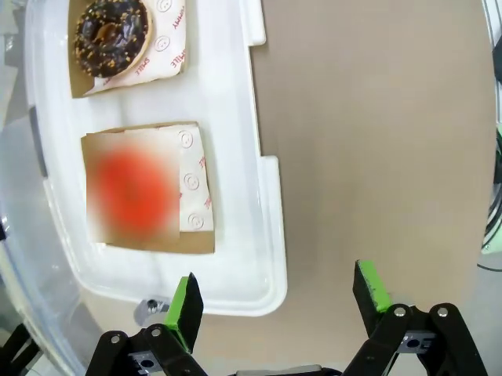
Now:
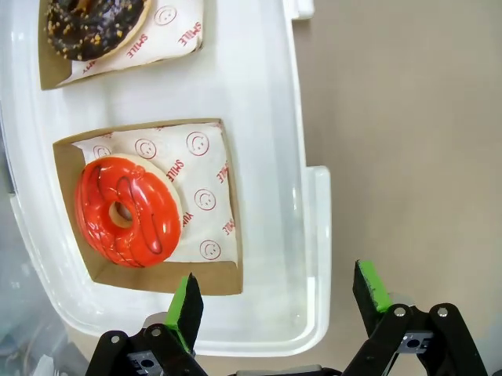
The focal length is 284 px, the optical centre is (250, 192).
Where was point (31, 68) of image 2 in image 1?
[63, 79]
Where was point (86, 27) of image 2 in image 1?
[104, 54]
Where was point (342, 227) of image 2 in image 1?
[297, 206]
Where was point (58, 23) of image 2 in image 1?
[83, 50]
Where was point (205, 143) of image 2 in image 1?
[190, 139]
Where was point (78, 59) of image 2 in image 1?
[99, 76]
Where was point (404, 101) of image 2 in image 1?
[346, 104]
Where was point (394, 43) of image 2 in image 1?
[337, 56]
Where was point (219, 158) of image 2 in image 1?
[200, 150]
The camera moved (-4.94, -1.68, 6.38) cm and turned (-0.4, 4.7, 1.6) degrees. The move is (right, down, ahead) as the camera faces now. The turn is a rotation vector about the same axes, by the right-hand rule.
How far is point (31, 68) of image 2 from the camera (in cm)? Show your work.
In image 1: (63, 79)
Lens distortion: too large to triangulate
Estimated depth ≈ 19.2 cm
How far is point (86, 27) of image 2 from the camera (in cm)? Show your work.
In image 1: (104, 54)
Lens distortion: too large to triangulate
Estimated depth ≈ 15.2 cm
